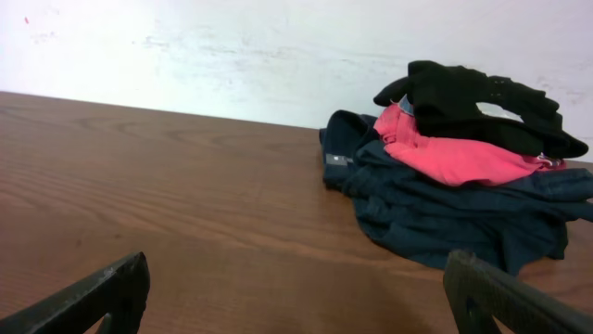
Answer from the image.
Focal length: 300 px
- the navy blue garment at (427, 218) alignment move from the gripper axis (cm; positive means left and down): [-15.1, 12.6]
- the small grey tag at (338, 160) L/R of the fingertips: right
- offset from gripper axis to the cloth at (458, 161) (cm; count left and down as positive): [-17.8, 6.1]
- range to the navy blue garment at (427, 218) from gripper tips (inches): 11.5
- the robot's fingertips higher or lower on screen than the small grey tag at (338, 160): lower
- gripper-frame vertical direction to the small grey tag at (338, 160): down
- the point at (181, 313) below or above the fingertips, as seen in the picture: below
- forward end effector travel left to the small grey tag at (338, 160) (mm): 317
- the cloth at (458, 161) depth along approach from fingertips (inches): 9.0
